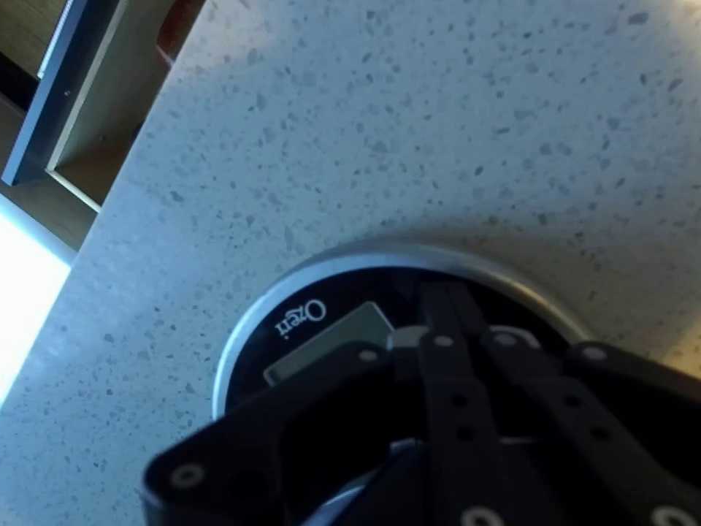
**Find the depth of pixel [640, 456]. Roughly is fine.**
3in

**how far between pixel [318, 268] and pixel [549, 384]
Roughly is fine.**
4in

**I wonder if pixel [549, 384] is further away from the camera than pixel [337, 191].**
No

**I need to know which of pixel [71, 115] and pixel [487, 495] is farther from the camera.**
Pixel [71, 115]

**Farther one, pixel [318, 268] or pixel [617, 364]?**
Pixel [318, 268]

